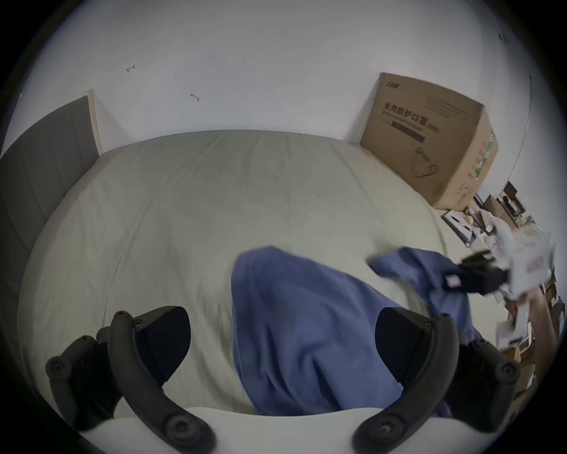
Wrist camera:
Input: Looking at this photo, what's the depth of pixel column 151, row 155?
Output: 416 mm.
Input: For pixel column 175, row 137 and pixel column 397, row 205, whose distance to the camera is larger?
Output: Pixel column 175, row 137.
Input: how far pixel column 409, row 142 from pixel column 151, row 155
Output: 1035 mm.
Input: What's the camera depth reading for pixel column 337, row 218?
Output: 317 mm.
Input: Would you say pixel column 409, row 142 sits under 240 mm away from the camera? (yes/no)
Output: No.
